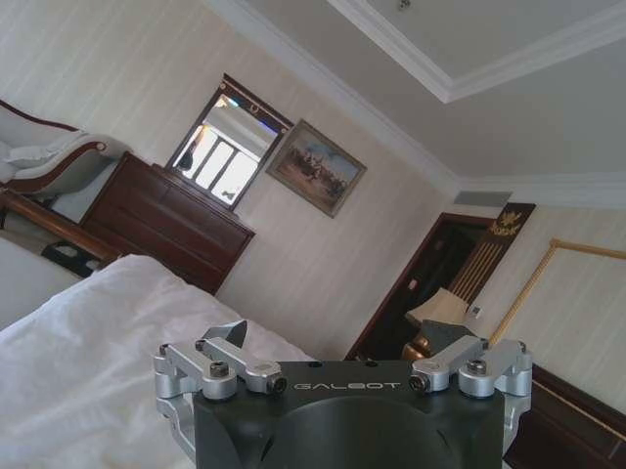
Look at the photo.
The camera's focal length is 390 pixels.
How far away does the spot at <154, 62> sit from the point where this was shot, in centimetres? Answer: 319.6 cm
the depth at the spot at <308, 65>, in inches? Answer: 137.1 in
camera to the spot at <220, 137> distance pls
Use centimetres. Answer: 337.1 cm
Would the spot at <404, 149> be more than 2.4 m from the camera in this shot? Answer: Yep
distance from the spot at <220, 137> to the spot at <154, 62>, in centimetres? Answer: 80.0 cm
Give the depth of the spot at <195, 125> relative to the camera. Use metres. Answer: 3.298 m
